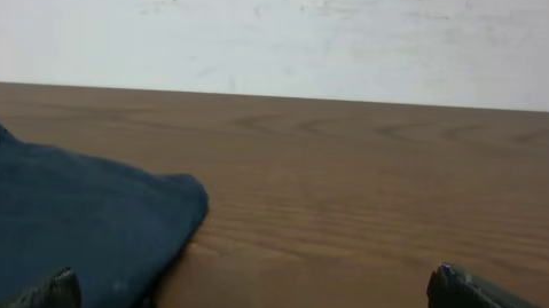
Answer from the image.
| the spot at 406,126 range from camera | 55.4 centimetres |
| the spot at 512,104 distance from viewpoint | 62.0 centimetres |
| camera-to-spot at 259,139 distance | 49.4 centimetres |
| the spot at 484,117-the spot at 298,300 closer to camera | the spot at 298,300 |
